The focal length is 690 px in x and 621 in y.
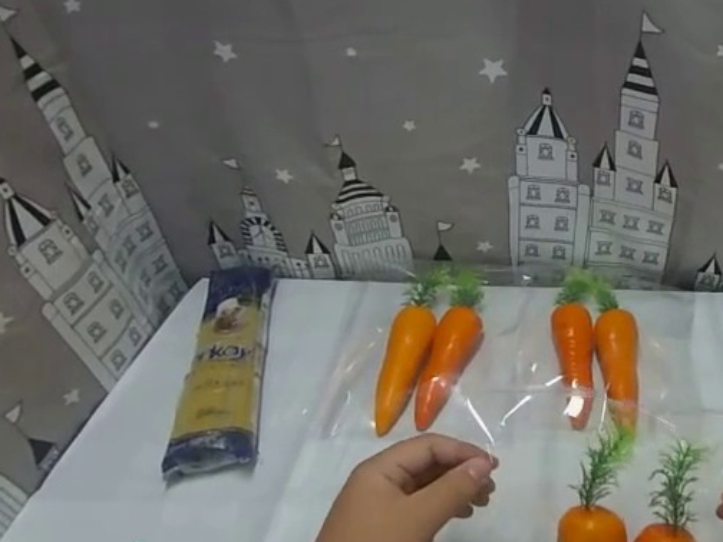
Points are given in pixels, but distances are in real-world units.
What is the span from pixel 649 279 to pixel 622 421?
0.787 ft

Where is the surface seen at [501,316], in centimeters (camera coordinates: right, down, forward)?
(14.4, 5.4, 72.4)

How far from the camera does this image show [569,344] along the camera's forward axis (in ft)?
2.15

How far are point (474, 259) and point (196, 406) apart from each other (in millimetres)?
338

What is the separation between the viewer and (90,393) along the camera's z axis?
2.368ft

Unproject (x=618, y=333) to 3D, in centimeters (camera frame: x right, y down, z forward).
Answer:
(24.8, 7.1, 65.1)

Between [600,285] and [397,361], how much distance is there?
23.4 centimetres

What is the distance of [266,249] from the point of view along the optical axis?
84.7 cm

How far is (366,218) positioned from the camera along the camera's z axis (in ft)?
2.59

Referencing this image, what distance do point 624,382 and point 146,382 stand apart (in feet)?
1.50

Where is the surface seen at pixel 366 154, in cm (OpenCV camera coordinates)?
(0.5, -13.3, 73.7)

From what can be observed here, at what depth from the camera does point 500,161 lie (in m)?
0.73

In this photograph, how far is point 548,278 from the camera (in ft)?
2.71

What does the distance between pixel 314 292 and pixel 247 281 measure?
0.230 ft

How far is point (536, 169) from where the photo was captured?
73.2cm

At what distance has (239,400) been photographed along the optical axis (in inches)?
26.45

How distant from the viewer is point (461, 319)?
710mm
